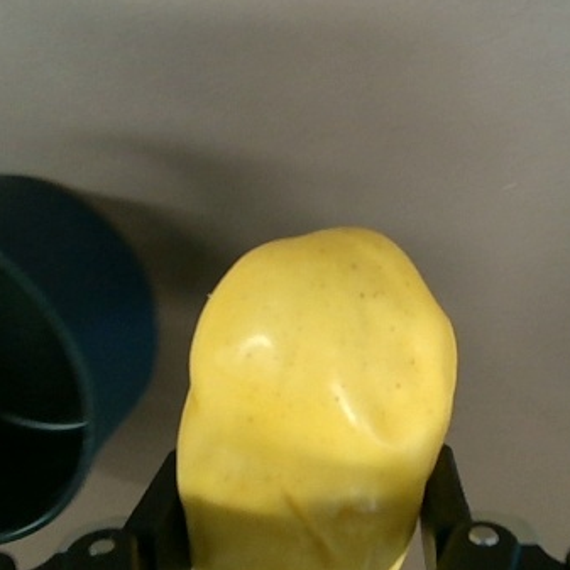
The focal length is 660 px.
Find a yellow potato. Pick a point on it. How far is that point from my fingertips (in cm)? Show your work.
Where the fingertips would meet: at (309, 477), depth ≈ 16.4 cm
Yellow potato: at (323, 350), depth ≈ 12.0 cm
Forward = object depth − fingertip depth = 12.0 − 16.4 = -4.4 cm
Right of the fingertips ≈ 0.6 cm
Down from the fingertips ≈ -3.9 cm
Straight-line distance = √(forward² + right² + down²) = √((-4.4)² + 0.6² + (-3.9)²) = 5.9 cm
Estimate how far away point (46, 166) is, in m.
0.334
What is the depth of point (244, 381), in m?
0.122
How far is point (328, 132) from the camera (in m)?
0.310
